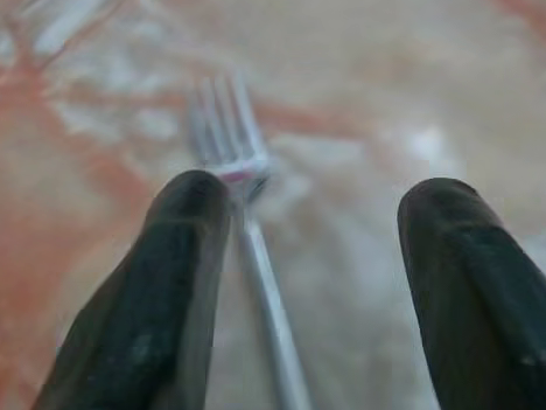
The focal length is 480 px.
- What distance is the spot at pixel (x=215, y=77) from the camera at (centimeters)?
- 20.8cm
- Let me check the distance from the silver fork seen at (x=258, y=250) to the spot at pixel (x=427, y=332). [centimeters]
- 7.7cm
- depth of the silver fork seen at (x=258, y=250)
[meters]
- 0.155m
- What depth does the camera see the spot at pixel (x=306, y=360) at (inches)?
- 5.2in
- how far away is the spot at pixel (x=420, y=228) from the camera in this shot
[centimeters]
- 9.1cm
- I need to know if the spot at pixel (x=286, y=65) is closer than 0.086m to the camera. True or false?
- false
